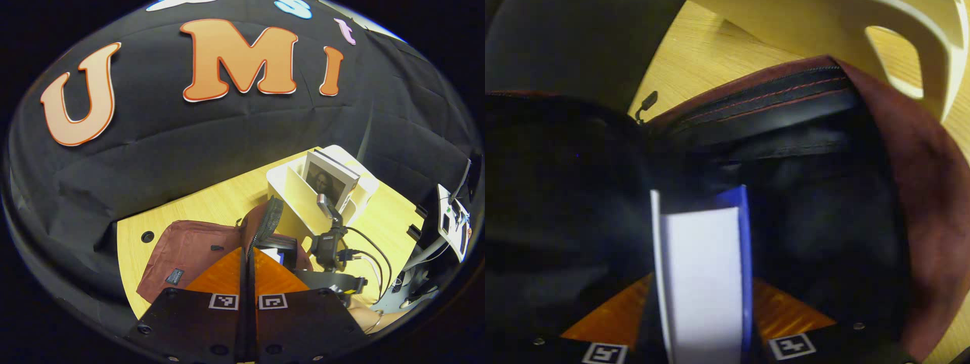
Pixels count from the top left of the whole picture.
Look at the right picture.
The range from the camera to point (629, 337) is 0.071 meters.
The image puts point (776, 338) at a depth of 0.071 meters.
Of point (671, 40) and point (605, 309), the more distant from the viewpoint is point (671, 40).
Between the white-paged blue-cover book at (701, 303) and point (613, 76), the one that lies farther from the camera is point (613, 76).
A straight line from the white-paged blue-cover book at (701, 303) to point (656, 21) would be 0.476 meters long.
